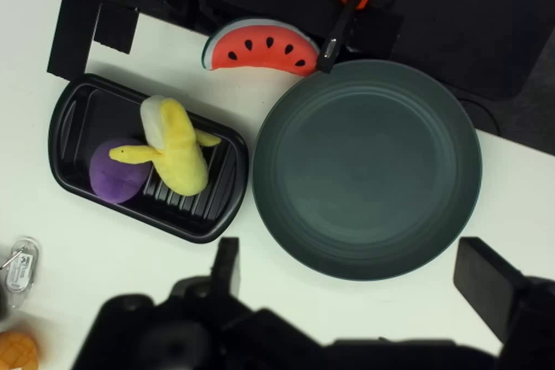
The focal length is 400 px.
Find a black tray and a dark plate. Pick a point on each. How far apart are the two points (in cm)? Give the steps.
Black tray: at (96, 111), depth: about 51.7 cm
Dark plate: at (367, 155), depth: about 47.3 cm
Difference in the image plane: about 34.2 cm
Depth difference = 51.7 - 47.3 = 4.4 cm
Distance = sqrt(difference in the image plane^2 + depth difference^2) = sqrt(34.2^2 + 4.4^2) = 34.5 cm
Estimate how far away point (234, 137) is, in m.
0.473
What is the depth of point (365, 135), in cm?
46.8
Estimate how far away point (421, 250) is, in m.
0.473
